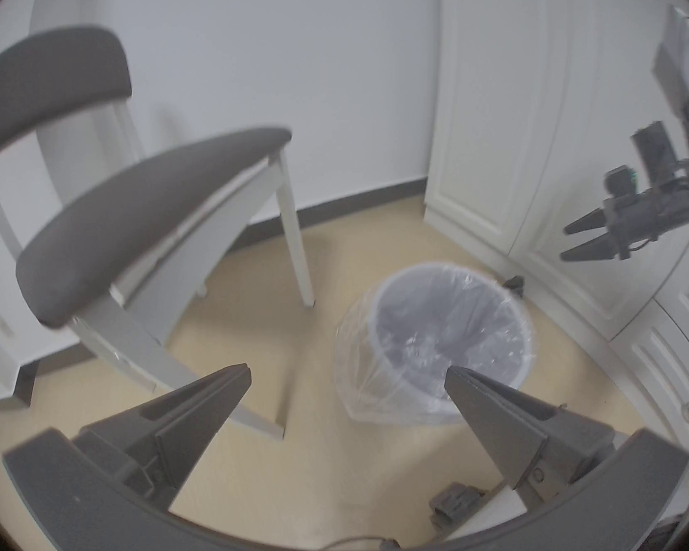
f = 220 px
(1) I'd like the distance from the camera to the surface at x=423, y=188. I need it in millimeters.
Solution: 1049
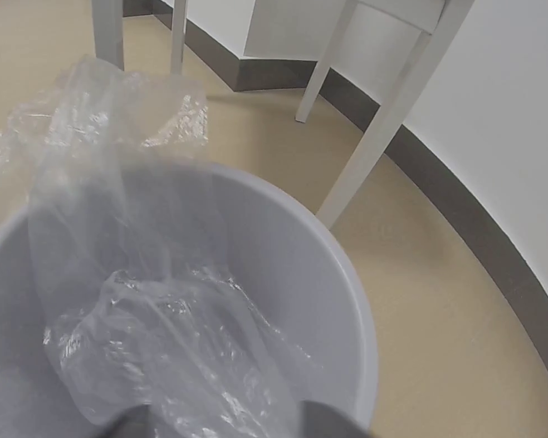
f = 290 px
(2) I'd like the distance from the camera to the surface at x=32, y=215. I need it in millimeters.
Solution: 134
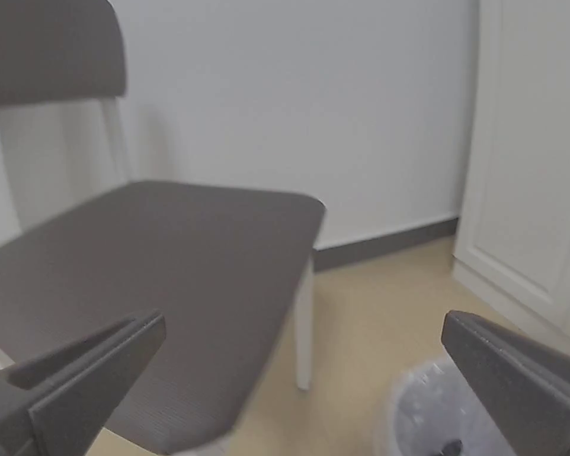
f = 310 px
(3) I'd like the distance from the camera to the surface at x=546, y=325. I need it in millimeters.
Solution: 617
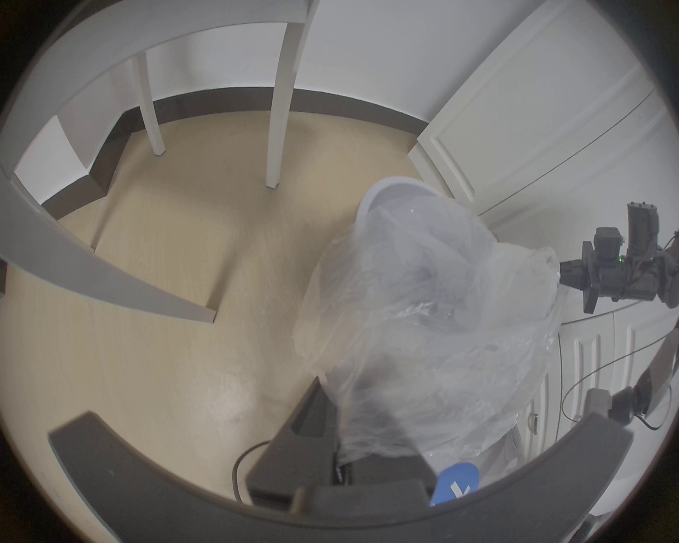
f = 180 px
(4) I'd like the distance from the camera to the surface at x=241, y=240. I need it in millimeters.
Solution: 354
